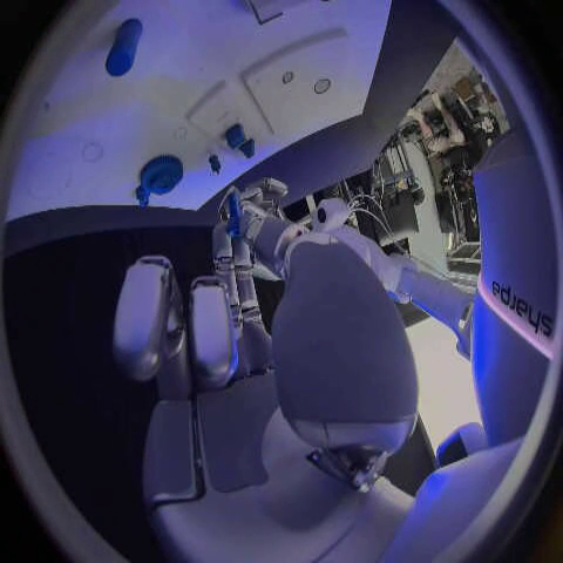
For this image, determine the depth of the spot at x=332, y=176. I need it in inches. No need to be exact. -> About 20 in from the camera.
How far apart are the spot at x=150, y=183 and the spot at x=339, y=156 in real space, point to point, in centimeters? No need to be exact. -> About 43 cm, straight-line.
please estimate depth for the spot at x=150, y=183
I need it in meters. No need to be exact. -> It's about 0.16 m away.
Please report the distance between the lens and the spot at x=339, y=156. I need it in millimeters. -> Maybe 364 mm.
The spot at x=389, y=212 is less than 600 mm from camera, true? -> No.
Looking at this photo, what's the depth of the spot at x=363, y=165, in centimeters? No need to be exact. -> It's about 48 cm away.
